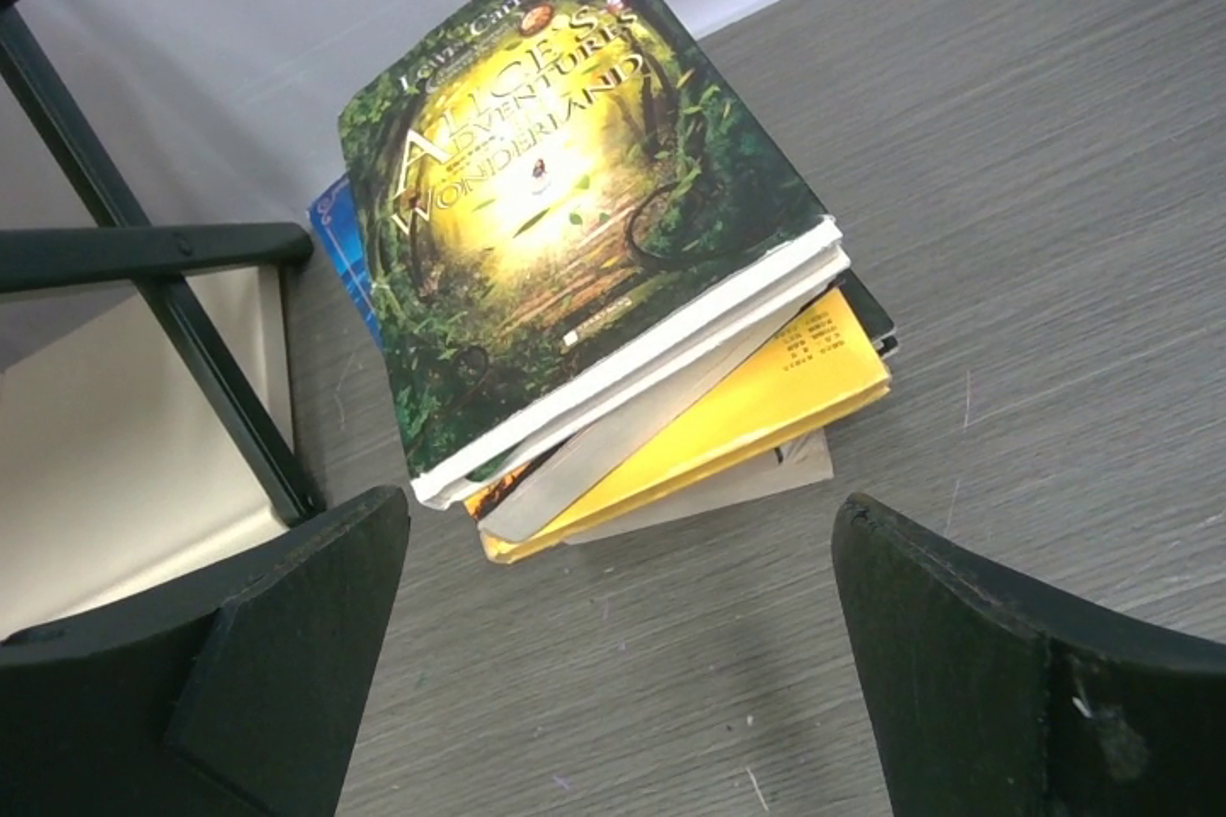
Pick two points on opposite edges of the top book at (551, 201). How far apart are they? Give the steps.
True span ~ 14.9 cm
Edge pixels: (373, 304), (736, 95)
Span in the image = sqrt((736 - 373)**2 + (304 - 95)**2) = 419 px
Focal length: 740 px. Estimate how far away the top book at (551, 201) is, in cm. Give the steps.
Distance = focal length * true span / span in the image = 740 * 14.9 / 419 = 26.3 cm
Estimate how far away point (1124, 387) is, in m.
0.30
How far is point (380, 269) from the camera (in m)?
0.28
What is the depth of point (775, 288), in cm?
20.8
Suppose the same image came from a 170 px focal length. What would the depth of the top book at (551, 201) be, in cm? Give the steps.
Distance = focal length * true span / span in the image = 170 * 14.9 / 419 = 6.0 cm
